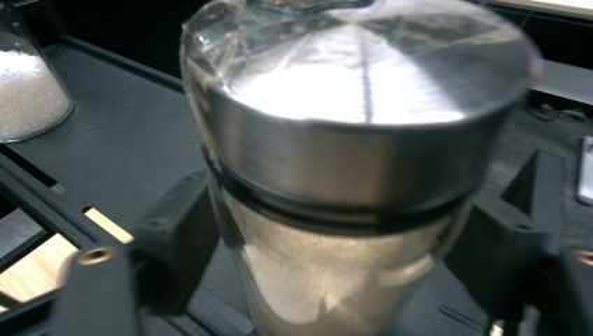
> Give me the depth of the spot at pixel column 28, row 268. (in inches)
Close to 17.8 in.
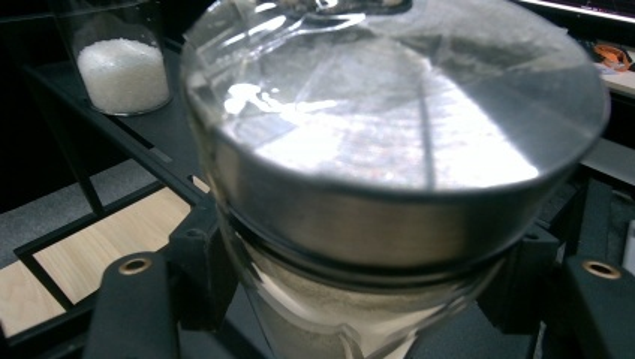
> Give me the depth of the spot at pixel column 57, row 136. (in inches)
Close to 11.1 in.
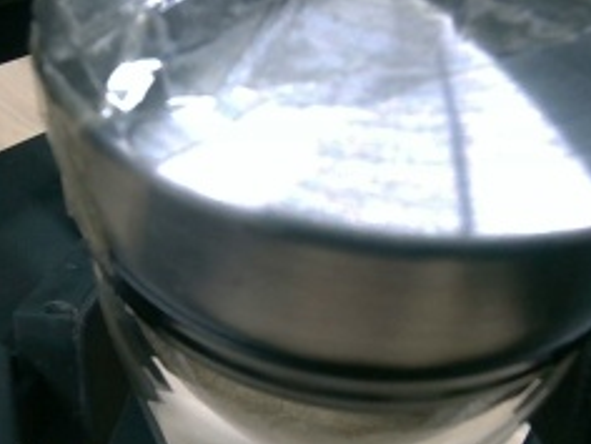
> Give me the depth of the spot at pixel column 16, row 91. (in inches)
Close to 18.2 in.
